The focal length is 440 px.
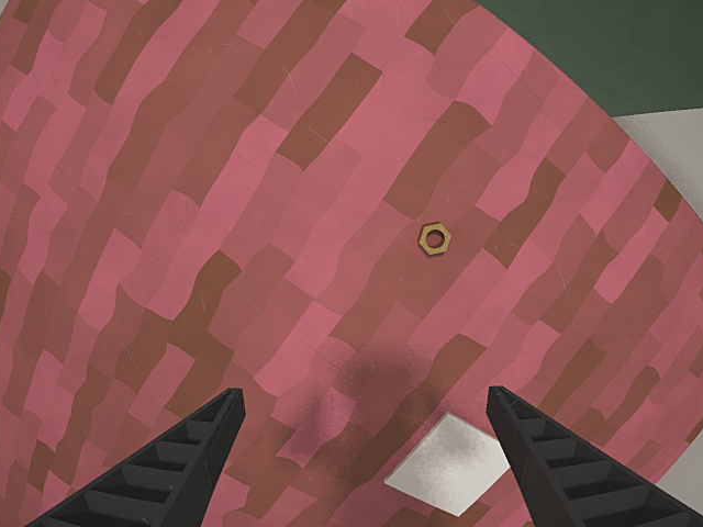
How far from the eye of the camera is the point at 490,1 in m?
0.866

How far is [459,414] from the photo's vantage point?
1.088 ft

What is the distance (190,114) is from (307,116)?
0.082 metres

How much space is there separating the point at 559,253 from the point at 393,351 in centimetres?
14.3

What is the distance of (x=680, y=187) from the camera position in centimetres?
104.5

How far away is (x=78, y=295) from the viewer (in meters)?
0.311

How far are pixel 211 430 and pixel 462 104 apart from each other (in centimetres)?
25.8

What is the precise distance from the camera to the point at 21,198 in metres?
0.293

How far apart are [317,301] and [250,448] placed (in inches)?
5.64

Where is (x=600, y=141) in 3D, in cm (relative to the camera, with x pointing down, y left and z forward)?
(-9.0, -18.2, 28.2)

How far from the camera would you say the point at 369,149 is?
0.940 feet

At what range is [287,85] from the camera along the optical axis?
0.908 feet

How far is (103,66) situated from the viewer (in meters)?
0.271

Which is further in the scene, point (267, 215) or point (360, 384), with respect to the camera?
point (360, 384)

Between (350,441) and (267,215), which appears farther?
(350,441)

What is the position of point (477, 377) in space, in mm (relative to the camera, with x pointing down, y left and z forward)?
(88, -96, 324)
